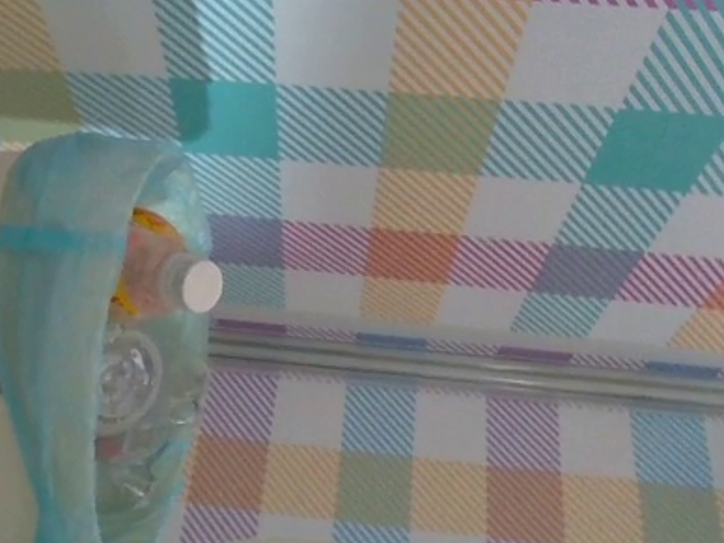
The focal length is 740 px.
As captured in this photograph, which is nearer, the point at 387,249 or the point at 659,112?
the point at 659,112

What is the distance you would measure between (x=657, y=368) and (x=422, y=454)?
306mm

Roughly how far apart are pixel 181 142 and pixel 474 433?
20.19 inches

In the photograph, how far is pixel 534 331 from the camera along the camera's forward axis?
0.880 metres

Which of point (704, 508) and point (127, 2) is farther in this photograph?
point (704, 508)

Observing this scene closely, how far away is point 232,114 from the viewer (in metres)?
0.616

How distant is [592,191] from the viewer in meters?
0.672

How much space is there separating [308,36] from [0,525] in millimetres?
390

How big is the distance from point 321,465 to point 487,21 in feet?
1.806

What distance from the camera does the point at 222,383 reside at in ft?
3.031

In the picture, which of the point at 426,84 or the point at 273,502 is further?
the point at 273,502

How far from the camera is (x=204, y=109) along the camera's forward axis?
611 millimetres

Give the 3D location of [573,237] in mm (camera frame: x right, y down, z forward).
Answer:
(199, -30, 731)

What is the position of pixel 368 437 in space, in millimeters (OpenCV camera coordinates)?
(7, 206, 902)

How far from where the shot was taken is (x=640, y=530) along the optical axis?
34.39 inches

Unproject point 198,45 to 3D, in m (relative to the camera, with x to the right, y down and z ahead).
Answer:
(-0.125, -0.171, 0.558)

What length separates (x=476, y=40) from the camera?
54.6 centimetres

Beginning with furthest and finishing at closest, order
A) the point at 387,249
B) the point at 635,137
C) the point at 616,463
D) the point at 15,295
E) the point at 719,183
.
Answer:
1. the point at 616,463
2. the point at 387,249
3. the point at 719,183
4. the point at 635,137
5. the point at 15,295

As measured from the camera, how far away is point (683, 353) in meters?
0.903

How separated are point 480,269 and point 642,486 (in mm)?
356

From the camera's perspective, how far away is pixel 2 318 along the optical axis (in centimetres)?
31.4

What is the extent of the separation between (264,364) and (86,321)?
622 mm

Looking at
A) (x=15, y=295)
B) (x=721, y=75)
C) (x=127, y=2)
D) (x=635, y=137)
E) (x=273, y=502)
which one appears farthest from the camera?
(x=273, y=502)
